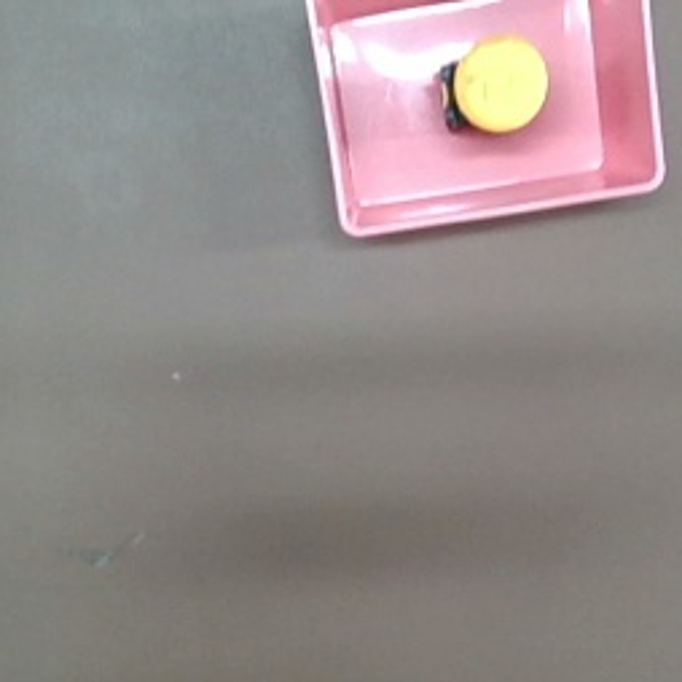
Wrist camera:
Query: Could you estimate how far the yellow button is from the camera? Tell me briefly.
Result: Depth: 43.6 centimeters.
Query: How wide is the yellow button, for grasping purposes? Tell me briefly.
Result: Roughly 3.8 centimeters.
